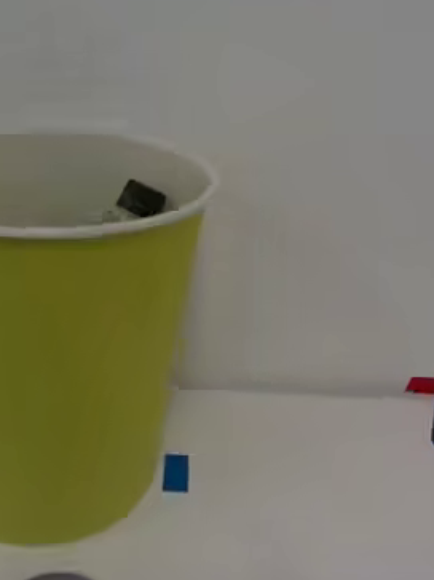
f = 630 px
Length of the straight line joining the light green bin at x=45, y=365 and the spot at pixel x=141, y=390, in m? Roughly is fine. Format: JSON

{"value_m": 0.07}

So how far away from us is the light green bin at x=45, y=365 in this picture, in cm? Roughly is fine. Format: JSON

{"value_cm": 33}

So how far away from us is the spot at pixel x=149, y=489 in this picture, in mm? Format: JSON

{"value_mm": 463}

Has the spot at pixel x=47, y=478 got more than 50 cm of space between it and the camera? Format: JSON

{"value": false}

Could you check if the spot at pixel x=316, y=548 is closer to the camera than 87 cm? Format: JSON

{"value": true}

